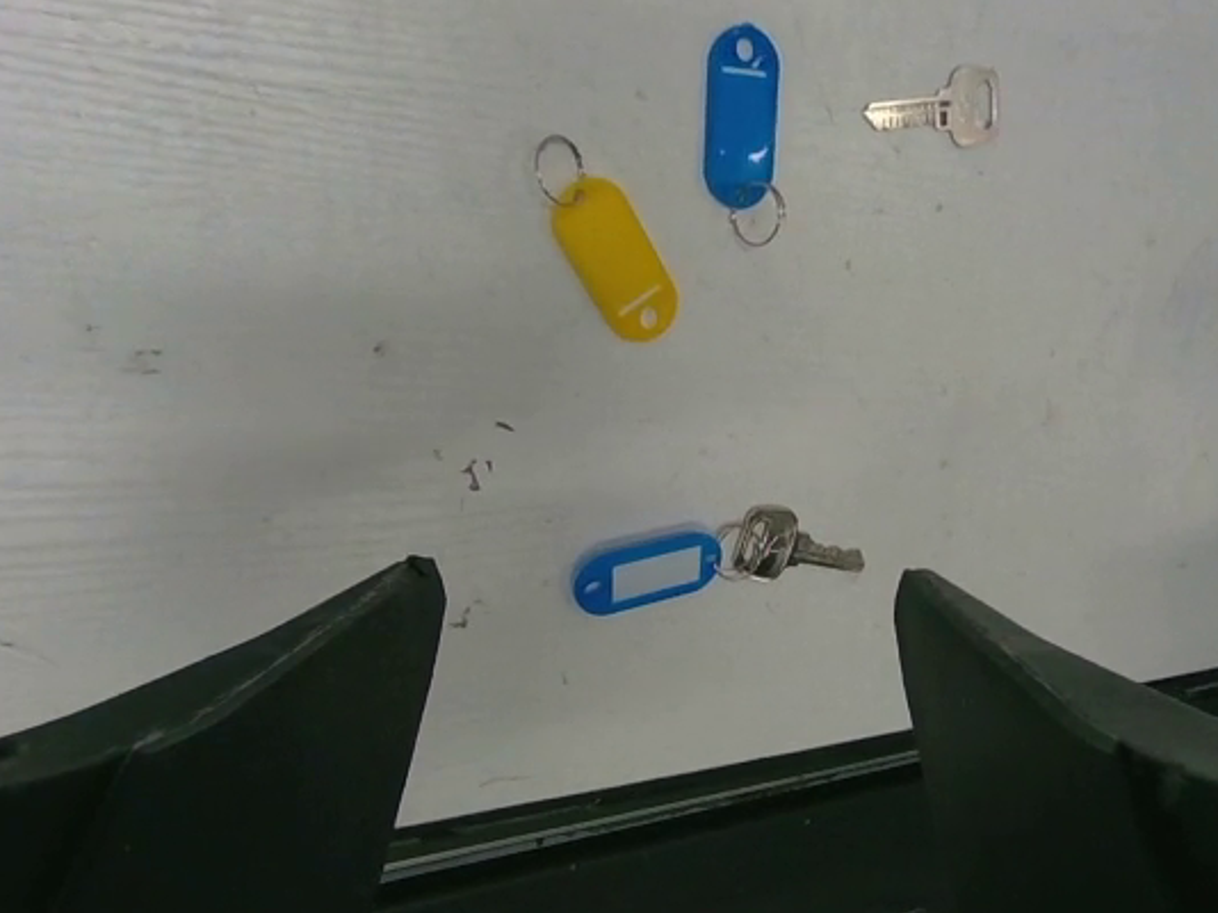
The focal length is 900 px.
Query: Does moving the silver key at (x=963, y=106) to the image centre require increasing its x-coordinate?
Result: no
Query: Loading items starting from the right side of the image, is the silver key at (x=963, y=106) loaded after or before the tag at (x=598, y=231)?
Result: before
